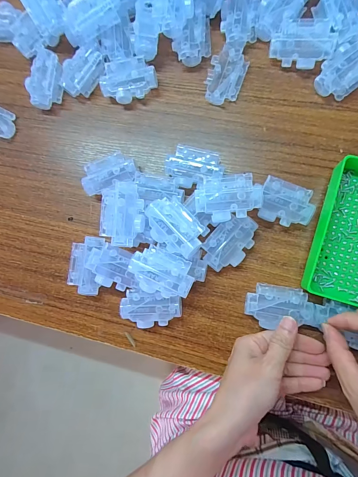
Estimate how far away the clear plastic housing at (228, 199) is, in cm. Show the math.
Edges: (194, 199), (262, 199)
True size ≈ 7.5 cm
Size in pixels = 262 − 194 = 68 px
Focal length ≈ 280 px
Depth = focal length × true size / size in pixels = 280 × 7.5 / 68 = 30.9 cm
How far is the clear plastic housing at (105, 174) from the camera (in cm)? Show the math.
Edges: (81, 185), (133, 161)
True size ≈ 7.2 cm
Size in pixels = √((133 − 81)² + (185 − 161)²) = 57 px
Depth = focal length × true size / size in pixels = 280 × 7.2 / 57 = 35.4 cm
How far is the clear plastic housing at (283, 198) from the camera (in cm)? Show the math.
Edges: (262, 192), (315, 210)
True size ≈ 6.3 cm
Size in pixels = √((315 − 262)² + (210 − 192)²) = 56 px
Depth = focal length × true size / size in pixels = 280 × 6.3 / 56 = 31.5 cm
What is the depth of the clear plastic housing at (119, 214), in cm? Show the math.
Edges: (122, 181), (122, 247)
True size ≈ 7.2 cm
Size in pixels = 247 − 181 = 66 px
Depth = focal length × true size / size in pixels = 280 × 7.2 / 66 = 30.5 cm
